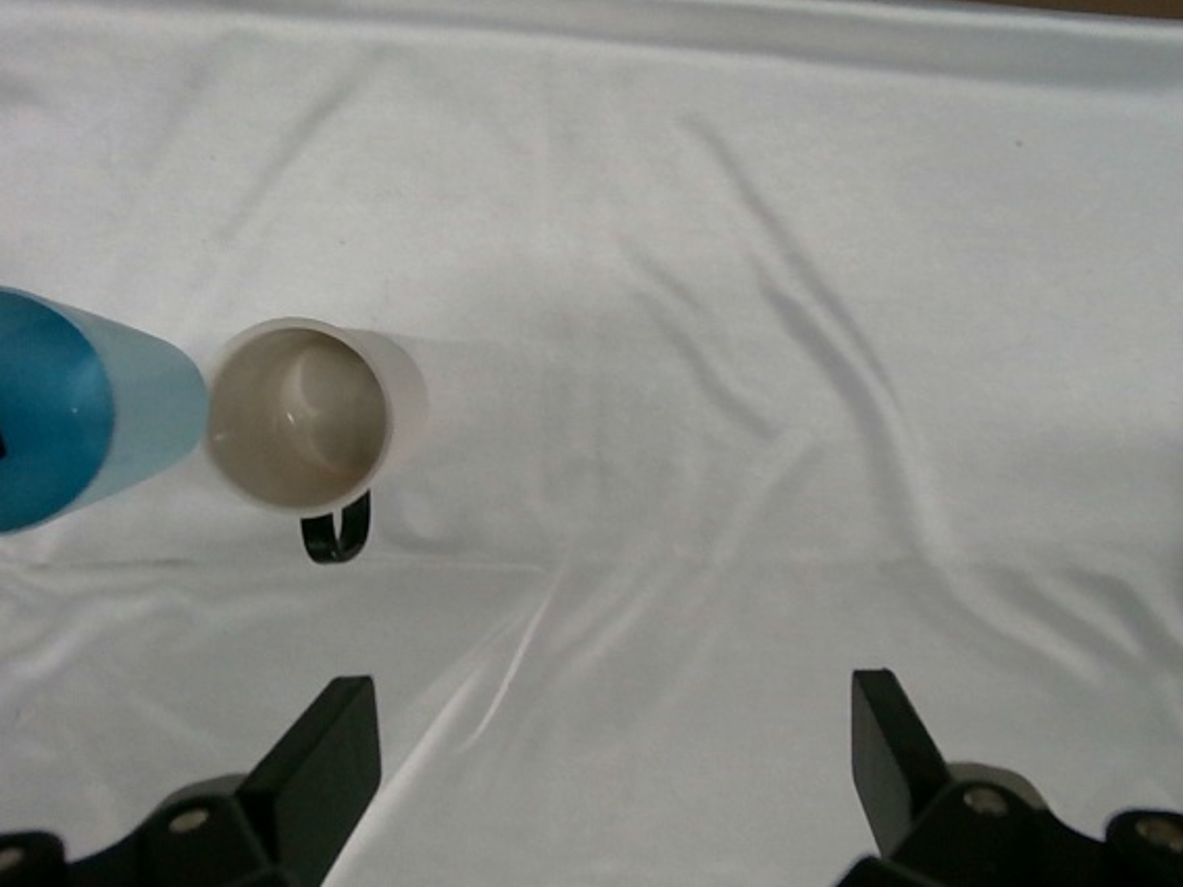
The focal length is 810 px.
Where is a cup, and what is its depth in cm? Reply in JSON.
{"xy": [317, 407], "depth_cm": 46.3}
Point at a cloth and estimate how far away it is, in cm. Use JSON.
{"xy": [821, 313], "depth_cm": 47.4}
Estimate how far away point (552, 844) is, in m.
0.49
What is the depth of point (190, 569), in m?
0.47
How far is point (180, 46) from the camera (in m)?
0.45
